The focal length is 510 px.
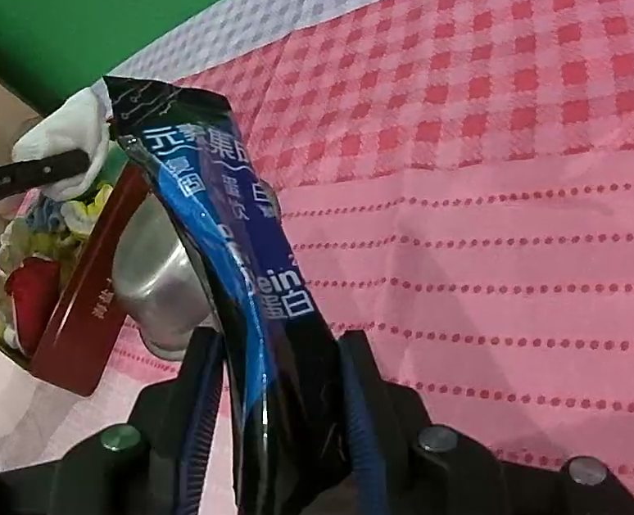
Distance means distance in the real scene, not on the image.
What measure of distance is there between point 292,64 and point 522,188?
22.5 centimetres

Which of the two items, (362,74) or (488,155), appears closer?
(488,155)

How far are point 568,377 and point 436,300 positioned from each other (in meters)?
0.063

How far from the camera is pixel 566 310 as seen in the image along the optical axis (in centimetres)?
15.9

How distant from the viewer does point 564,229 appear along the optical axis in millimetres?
172

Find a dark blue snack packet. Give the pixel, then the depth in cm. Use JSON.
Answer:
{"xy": [254, 297], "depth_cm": 10.1}

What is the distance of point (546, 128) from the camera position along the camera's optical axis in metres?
0.193

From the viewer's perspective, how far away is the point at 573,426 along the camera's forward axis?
141mm

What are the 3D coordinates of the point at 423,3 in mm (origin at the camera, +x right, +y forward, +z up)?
(71, 290, 160)

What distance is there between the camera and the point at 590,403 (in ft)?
0.461

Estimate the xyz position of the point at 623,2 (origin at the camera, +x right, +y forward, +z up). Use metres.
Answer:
(0.153, 0.190, 0.118)

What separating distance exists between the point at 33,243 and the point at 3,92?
0.582 meters

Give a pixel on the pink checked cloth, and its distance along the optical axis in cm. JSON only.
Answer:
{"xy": [613, 255], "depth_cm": 15.5}

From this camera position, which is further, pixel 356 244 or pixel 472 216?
pixel 356 244

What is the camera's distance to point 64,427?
1.070 ft

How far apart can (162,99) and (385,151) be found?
0.150 metres

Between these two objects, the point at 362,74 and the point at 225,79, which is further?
the point at 225,79

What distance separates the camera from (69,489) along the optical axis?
0.183 feet

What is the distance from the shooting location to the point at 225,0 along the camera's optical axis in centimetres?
52.3
